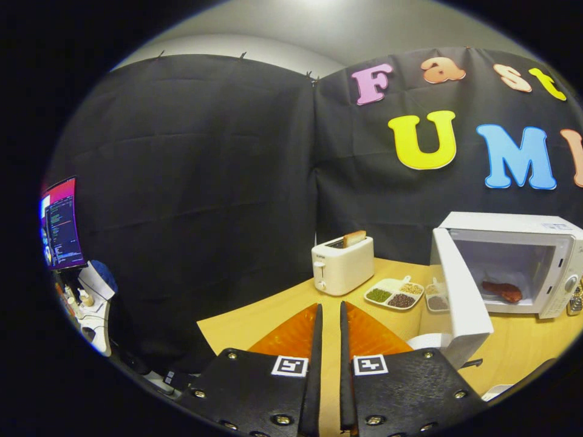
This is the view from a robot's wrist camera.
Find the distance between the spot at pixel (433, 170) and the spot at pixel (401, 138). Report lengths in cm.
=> 22.7 centimetres
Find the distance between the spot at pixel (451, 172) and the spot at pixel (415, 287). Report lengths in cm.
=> 54.8 centimetres
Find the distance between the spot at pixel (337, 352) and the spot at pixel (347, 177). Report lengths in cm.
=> 86.9 centimetres
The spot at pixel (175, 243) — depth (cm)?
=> 68.5 centimetres
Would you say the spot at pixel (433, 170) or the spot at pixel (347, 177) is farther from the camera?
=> the spot at pixel (347, 177)
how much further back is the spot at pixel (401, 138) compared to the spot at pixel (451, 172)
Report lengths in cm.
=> 14.3 centimetres
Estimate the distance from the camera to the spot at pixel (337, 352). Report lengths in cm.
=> 31.0 centimetres
